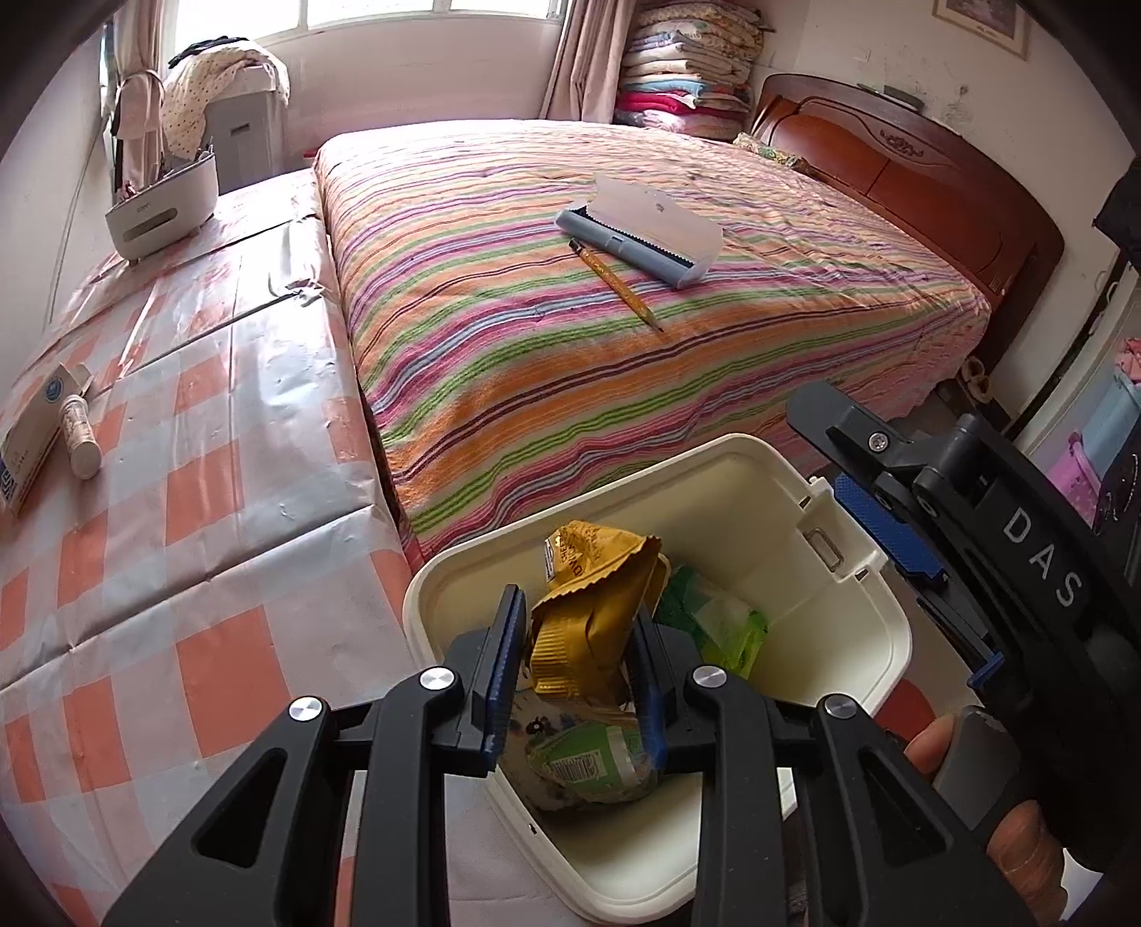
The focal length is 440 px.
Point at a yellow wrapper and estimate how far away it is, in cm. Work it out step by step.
Pixel: (600, 571)
Opposite edges: (578, 700), (612, 528)
Size in the image = √((612 - 578)² + (700 - 528)²) = 175 px
Actual size ≈ 4.2 cm
Depth = focal length · actual size / size in the image = 440 · 4.2 / 175 = 10.6 cm
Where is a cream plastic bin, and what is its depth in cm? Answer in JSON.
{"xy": [727, 506], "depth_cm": 26.4}
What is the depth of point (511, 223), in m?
0.39
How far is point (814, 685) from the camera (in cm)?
22.5
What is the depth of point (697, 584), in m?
0.29
